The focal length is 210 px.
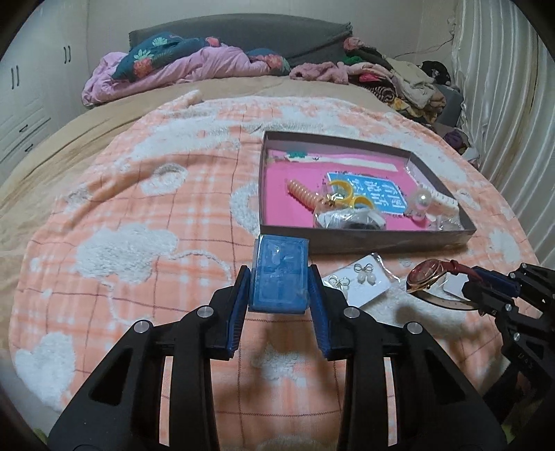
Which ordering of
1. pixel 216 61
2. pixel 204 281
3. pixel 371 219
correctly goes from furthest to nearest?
pixel 216 61, pixel 371 219, pixel 204 281

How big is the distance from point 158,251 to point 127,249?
0.136 feet

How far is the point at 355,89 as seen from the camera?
1145mm

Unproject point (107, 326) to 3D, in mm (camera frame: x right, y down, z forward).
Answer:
(-158, 98, 133)

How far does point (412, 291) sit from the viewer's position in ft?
0.439

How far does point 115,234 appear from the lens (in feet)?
0.678

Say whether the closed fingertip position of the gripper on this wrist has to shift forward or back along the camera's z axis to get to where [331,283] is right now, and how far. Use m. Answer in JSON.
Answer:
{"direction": "forward", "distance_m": 0.046}

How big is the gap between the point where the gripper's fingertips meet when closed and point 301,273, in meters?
0.025

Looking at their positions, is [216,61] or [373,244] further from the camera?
[216,61]

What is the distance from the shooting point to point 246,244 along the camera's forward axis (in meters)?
0.217

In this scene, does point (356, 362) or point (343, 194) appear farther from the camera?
point (343, 194)

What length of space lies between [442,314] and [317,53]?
7.053 feet

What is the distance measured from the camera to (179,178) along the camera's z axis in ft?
0.937

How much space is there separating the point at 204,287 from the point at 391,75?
6.349 ft

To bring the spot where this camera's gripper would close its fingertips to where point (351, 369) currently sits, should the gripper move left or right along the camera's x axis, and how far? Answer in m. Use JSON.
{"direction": "right", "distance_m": 0.024}

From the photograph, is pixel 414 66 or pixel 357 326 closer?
pixel 357 326

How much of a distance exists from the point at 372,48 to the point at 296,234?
2.216 m

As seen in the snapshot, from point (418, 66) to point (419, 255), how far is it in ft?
7.454

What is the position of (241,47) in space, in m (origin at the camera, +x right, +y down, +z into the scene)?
(-0.319, -1.546, 1.426)

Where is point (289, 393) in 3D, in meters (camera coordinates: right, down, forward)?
(0.009, 0.132, 0.123)

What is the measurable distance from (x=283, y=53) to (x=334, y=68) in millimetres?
595

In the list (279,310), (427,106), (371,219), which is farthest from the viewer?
(427,106)

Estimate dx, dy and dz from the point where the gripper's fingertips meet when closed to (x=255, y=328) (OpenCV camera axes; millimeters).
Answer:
(-17, 53, 28)

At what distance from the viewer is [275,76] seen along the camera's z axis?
4.179 feet

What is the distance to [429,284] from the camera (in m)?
0.127

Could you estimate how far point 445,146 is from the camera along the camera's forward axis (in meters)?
0.549

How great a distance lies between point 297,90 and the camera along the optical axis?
2.870 ft
